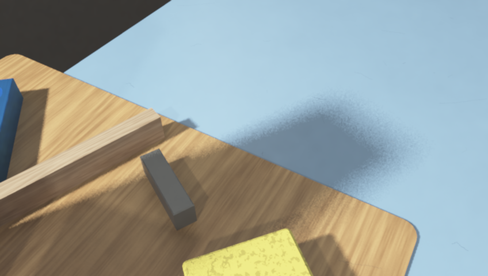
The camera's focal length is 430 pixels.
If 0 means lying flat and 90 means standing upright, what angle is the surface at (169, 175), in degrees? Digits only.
0
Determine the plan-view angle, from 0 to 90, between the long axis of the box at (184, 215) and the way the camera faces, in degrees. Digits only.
30
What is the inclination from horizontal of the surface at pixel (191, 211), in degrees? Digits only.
90
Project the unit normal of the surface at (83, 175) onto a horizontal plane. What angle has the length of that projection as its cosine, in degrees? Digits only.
0
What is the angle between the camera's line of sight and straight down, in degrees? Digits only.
43
